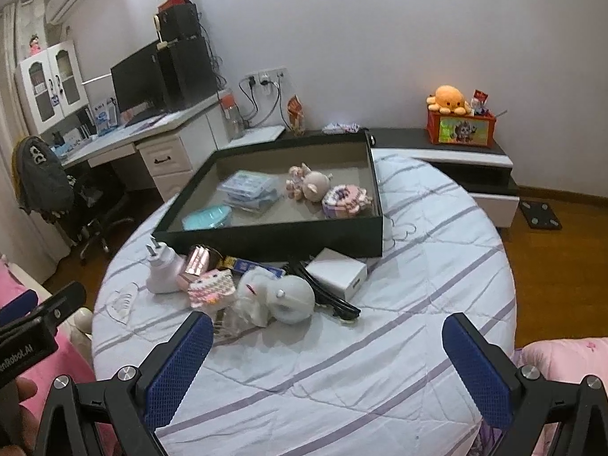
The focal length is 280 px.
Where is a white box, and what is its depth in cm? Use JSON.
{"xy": [338, 273], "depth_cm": 26.0}
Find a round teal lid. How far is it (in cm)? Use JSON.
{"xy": [207, 217], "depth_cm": 33.8}
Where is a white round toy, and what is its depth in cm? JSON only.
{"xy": [282, 296], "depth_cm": 22.0}
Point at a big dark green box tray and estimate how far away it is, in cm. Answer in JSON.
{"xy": [287, 240], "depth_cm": 28.7}
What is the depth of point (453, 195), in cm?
35.8
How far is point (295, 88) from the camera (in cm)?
132.8
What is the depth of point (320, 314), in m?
0.250
